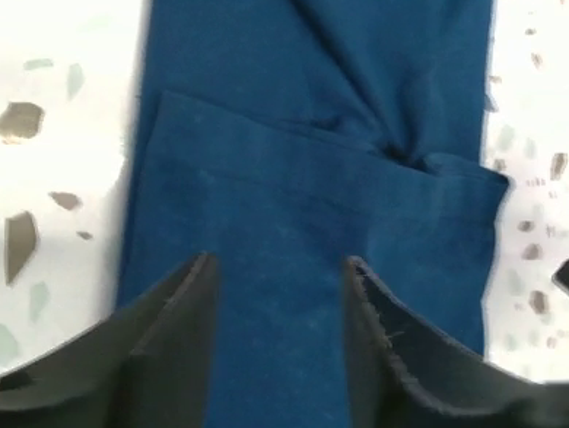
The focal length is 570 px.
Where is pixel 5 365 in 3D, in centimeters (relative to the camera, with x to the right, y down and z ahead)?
(-10.3, 5.6, 21.7)

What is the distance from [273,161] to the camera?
26.8 cm

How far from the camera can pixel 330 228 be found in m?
0.287

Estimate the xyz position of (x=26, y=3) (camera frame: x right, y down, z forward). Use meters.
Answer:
(-0.096, -0.079, 0.210)

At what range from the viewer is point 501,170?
1.233 ft

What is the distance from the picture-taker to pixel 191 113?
0.244m

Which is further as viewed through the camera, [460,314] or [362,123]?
[460,314]

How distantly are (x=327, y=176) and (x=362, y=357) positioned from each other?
7.57 inches

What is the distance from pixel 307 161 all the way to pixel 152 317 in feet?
0.604

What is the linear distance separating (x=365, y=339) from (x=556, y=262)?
1.235 ft

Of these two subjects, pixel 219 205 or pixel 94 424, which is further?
pixel 219 205

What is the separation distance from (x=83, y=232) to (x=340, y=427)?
165 mm

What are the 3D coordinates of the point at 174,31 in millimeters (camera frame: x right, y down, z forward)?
(-47, -78, 238)

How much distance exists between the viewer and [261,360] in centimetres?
27.2

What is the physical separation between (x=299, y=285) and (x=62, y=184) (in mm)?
119

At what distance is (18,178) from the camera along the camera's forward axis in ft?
0.701

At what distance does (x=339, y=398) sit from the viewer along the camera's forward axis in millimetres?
298

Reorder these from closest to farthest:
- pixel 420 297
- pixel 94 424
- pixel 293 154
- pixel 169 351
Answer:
pixel 94 424
pixel 169 351
pixel 293 154
pixel 420 297

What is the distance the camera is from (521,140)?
0.387 m

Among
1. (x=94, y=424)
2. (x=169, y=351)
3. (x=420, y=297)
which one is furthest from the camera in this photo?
(x=420, y=297)

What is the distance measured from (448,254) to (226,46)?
0.579ft

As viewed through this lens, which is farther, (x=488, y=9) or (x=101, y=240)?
(x=488, y=9)

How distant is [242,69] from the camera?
25.6 centimetres
